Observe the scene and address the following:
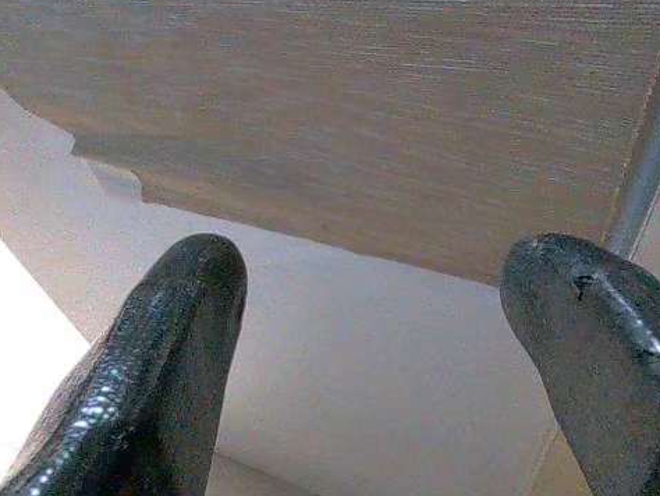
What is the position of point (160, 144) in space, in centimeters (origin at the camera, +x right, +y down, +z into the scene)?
(-9.3, -5.7, 30.9)

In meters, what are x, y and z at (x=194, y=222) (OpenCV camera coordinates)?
(-0.088, -0.017, 0.367)

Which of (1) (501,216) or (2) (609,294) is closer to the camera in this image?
(2) (609,294)

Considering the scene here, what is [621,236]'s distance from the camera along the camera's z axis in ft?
0.72

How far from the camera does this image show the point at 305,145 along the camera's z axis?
255 millimetres

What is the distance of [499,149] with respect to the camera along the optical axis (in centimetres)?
20.8

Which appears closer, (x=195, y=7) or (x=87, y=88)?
(x=195, y=7)

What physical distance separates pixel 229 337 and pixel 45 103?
290 millimetres

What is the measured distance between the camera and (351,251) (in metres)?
0.31

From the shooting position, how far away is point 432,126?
212 millimetres

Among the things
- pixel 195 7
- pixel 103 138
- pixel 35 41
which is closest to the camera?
pixel 195 7

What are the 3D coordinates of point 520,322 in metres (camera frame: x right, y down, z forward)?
(0.034, 0.013, 0.102)

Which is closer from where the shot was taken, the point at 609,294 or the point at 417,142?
the point at 609,294

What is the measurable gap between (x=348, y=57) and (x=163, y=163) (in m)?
0.16

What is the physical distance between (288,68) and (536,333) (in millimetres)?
160

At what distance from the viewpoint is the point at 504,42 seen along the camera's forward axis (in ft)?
0.57

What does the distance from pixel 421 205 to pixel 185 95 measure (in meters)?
0.12

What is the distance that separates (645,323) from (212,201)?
289 millimetres

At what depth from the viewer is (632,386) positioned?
0.07m

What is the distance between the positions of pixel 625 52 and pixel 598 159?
42mm

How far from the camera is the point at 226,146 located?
11.14 inches

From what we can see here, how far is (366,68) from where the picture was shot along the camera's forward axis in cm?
20.5

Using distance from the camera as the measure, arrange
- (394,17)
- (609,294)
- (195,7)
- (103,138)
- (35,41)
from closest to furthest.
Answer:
(609,294), (394,17), (195,7), (35,41), (103,138)
